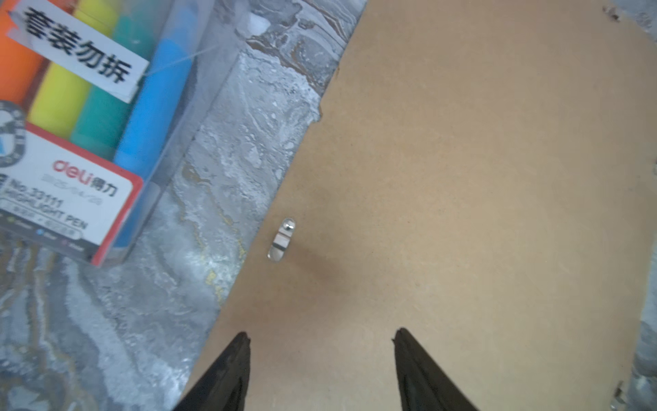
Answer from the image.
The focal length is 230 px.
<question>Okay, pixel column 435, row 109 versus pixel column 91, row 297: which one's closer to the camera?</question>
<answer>pixel column 91, row 297</answer>
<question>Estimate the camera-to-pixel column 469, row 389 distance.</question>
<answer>about 14.9 centimeters</answer>
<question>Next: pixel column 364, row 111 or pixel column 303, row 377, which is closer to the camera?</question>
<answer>pixel column 303, row 377</answer>
